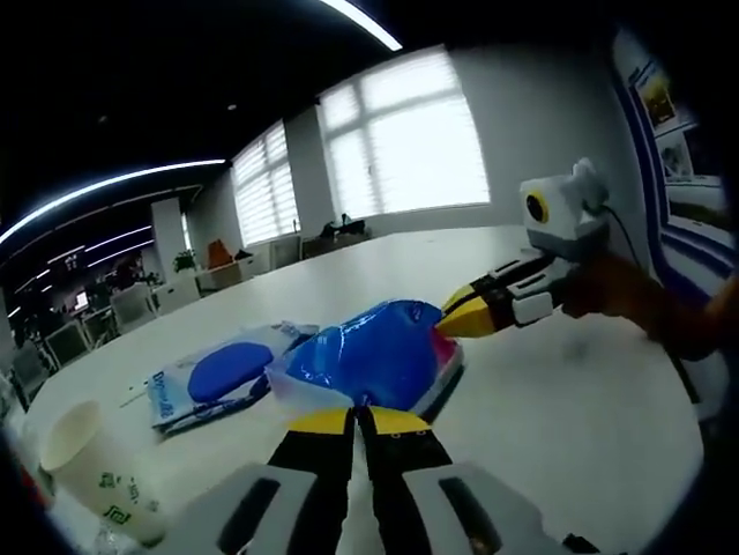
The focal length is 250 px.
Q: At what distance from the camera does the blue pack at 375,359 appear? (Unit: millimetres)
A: 143 mm.
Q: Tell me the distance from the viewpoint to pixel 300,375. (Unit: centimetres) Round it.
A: 14 cm.
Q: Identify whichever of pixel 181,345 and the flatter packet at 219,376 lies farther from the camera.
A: Pixel 181,345.
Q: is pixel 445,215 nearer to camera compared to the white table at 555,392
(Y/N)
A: N.
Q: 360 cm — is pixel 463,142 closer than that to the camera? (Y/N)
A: Y.
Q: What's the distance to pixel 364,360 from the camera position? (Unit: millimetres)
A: 139 mm.
